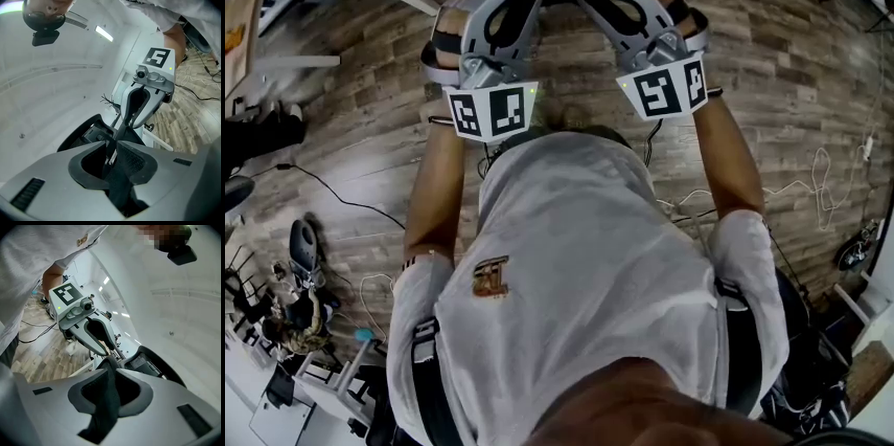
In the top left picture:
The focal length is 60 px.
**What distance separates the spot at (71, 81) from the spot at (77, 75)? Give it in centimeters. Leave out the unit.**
46.0

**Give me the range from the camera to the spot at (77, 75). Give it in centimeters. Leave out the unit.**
315.0

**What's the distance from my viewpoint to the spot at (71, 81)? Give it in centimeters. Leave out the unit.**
308.6

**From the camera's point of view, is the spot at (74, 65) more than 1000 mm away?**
yes

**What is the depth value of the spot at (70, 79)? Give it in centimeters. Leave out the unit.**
295.1

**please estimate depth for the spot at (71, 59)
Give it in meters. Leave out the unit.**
2.162

